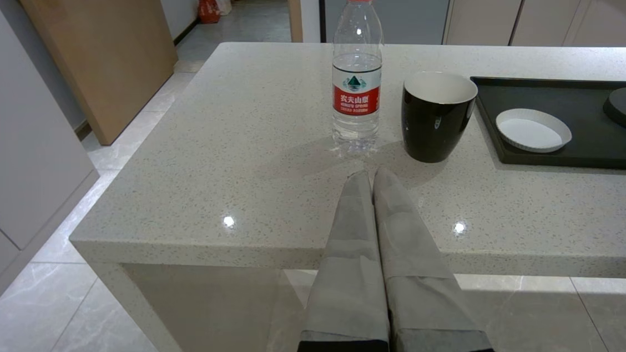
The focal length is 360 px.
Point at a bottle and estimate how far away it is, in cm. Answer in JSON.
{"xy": [358, 33], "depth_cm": 40.4}
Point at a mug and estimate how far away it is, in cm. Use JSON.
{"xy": [439, 93], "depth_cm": 48.2}
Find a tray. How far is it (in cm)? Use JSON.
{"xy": [605, 146], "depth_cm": 51.3}
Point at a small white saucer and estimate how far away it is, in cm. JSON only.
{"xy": [533, 130], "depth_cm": 53.1}
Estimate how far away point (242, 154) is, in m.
0.494
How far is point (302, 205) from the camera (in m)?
0.422
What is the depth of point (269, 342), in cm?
116.8
